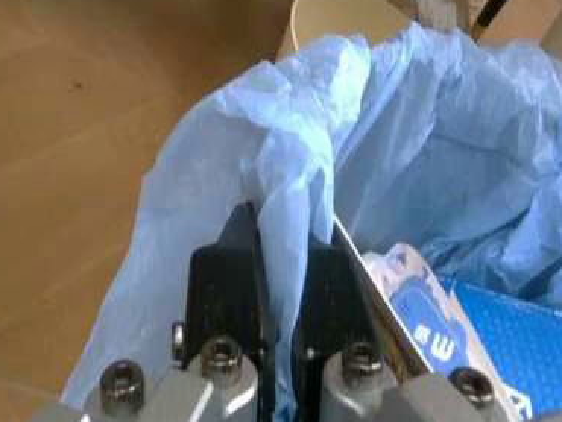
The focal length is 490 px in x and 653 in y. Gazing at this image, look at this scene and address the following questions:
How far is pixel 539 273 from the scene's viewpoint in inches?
7.99

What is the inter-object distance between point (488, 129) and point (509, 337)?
0.056 m

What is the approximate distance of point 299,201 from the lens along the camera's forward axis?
10.3 cm

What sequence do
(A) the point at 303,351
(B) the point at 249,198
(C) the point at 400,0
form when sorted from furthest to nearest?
1. (C) the point at 400,0
2. (B) the point at 249,198
3. (A) the point at 303,351

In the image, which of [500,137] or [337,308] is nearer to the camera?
[337,308]

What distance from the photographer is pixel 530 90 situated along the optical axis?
7.38 inches

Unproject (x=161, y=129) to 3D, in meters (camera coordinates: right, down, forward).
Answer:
(-0.180, -0.092, 0.728)

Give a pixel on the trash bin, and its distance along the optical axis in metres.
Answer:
(453, 172), 0.193 metres

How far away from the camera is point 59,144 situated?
2.087ft

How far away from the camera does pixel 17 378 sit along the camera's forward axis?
0.490m

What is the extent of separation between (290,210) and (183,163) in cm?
4.1

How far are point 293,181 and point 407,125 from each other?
8.7 centimetres

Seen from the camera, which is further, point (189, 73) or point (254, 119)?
point (189, 73)

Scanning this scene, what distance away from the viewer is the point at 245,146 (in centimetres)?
12.1

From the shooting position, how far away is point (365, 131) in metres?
0.174

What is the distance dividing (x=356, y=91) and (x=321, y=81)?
13 millimetres

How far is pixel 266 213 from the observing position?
0.105 meters

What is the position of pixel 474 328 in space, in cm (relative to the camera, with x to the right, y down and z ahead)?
(6.6, 3.1, 17.8)
